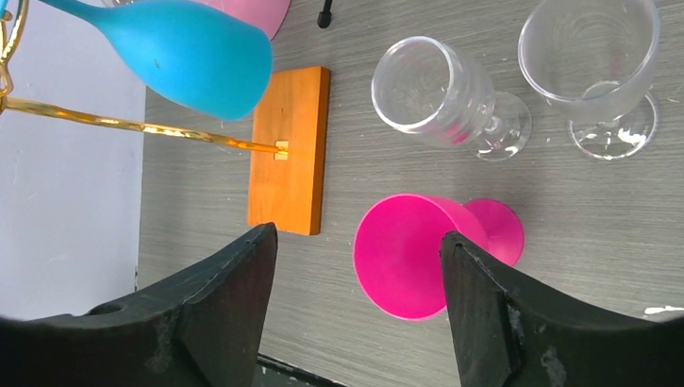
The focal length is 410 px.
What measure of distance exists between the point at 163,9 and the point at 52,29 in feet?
2.102

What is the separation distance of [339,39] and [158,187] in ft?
1.499

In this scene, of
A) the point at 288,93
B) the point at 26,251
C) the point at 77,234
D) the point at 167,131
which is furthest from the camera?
the point at 77,234

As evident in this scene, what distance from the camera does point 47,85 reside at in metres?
0.750

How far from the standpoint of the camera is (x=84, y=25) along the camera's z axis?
31.28 inches

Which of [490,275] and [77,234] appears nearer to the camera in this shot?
[490,275]

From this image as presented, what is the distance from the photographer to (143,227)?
2.623 ft

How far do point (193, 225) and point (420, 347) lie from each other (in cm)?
43.8

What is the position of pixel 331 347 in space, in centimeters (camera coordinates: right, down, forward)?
(-1.2, 19.2, 51.0)

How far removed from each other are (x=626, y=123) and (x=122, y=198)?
0.871 meters

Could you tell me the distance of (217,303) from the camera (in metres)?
0.091

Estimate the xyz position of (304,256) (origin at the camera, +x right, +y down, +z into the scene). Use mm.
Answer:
(-49, 83, 542)

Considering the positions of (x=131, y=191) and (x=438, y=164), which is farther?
(x=131, y=191)

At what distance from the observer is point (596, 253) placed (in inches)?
13.23

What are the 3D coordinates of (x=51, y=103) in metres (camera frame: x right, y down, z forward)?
(-0.522, -0.162, 0.756)

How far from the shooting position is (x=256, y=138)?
575 mm

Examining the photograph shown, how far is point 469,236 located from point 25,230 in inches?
31.08

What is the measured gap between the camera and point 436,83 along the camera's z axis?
10.76 inches

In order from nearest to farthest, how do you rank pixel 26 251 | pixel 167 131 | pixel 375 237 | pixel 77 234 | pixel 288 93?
pixel 375 237 → pixel 167 131 → pixel 288 93 → pixel 26 251 → pixel 77 234

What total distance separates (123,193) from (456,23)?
0.739 metres

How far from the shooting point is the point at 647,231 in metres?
0.314

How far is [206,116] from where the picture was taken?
2.242 ft

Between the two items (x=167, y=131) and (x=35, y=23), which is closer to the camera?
(x=167, y=131)
